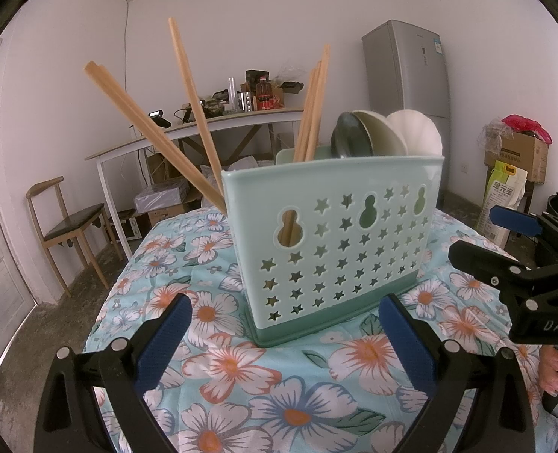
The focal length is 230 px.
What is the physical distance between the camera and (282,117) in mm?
944

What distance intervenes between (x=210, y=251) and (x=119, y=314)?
0.147 metres

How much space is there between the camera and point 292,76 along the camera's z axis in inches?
68.53

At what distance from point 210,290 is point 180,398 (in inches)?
4.62

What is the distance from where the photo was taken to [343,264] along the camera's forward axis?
16.4 cm

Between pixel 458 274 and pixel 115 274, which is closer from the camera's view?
pixel 458 274

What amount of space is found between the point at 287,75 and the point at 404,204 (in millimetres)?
2037

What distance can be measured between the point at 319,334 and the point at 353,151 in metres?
0.147

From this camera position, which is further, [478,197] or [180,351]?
[478,197]

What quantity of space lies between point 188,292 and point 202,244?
108mm

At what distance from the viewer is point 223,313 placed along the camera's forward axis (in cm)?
19.4

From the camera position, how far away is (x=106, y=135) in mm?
1600

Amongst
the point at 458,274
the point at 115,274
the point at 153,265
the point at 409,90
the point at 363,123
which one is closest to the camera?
the point at 363,123

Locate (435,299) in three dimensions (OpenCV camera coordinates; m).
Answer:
(0.158, 0.073, 0.186)

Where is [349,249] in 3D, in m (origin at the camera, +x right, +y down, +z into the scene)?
(0.050, 0.017, 0.159)

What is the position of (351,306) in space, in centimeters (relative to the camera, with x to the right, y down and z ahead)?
(6.3, 6.9, 18.6)

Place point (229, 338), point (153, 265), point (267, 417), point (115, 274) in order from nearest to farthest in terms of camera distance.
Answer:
1. point (267, 417)
2. point (229, 338)
3. point (153, 265)
4. point (115, 274)

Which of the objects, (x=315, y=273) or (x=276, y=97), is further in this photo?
(x=276, y=97)

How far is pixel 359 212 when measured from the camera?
148 millimetres

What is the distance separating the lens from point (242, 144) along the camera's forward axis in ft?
6.026

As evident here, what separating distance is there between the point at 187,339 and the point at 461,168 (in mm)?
2485

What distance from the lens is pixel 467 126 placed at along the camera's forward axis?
143.4 cm

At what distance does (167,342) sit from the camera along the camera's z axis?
76mm
